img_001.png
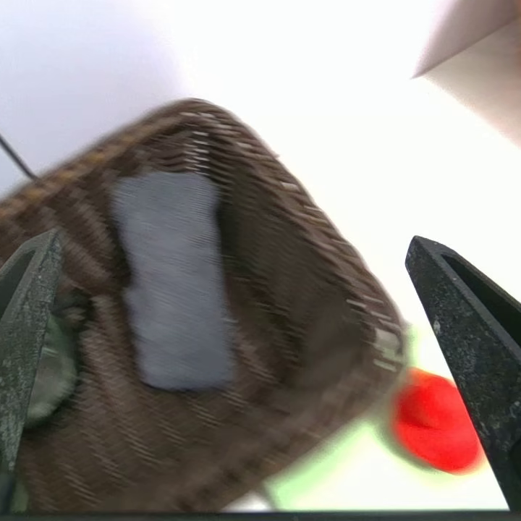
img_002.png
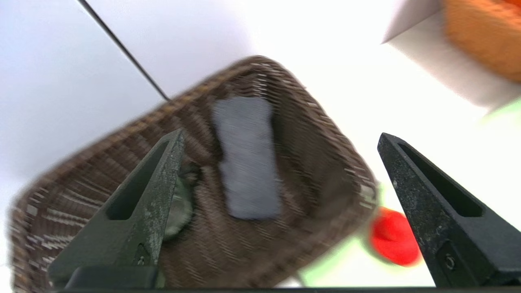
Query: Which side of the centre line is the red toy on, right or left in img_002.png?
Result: Right
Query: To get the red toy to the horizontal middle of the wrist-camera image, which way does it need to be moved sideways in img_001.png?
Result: Left
